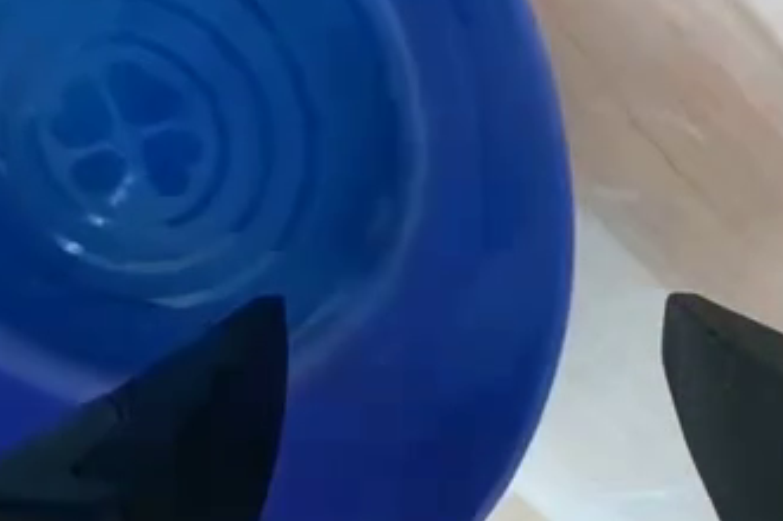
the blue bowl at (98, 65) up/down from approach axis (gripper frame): up by 3.3 centimetres
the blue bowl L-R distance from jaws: left by 5.6 centimetres
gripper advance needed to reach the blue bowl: 1.8 centimetres
